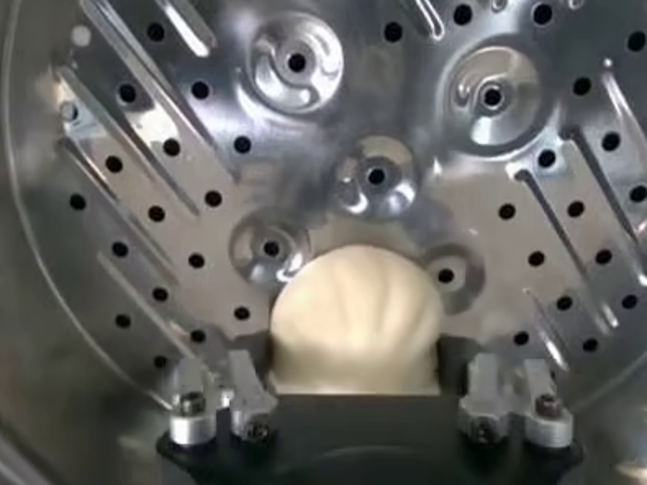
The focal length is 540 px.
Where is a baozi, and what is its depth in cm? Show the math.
Position in the image: (359, 318)
Edge pixels: (271, 318), (443, 321)
Span in the image = sqrt((443 - 271)**2 + (321 - 318)**2) = 172 px
Physical span ~ 7.4 cm
Distance = focal length * physical span / span in the image = 540 * 7.4 / 172 = 23.2 cm
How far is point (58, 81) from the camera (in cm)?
19.7
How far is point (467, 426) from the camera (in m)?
0.148
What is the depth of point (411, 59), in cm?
19.3
